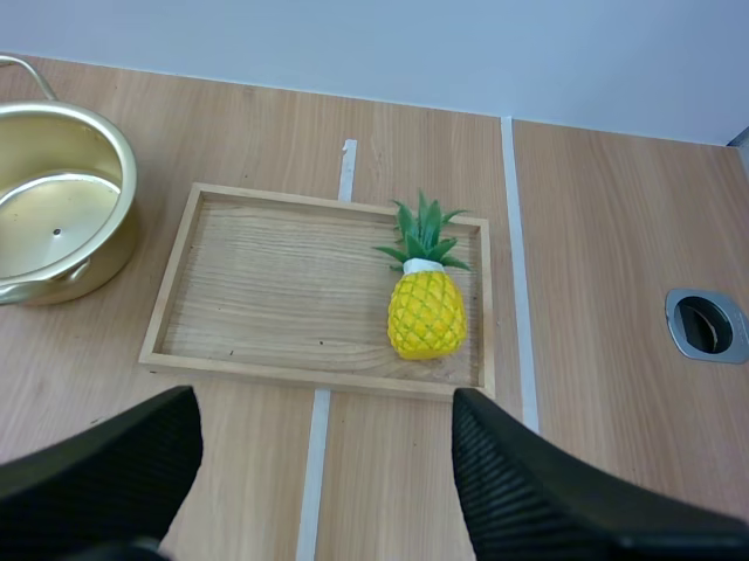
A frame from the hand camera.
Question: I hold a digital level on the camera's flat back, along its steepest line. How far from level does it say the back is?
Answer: approx. 26°

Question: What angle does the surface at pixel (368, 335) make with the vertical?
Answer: approx. 90°

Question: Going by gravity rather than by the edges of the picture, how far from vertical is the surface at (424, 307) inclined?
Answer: approx. 74°

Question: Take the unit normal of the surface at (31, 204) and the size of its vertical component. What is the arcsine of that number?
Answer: approx. 87°

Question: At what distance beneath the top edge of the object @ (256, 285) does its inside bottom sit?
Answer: approx. 1.6cm

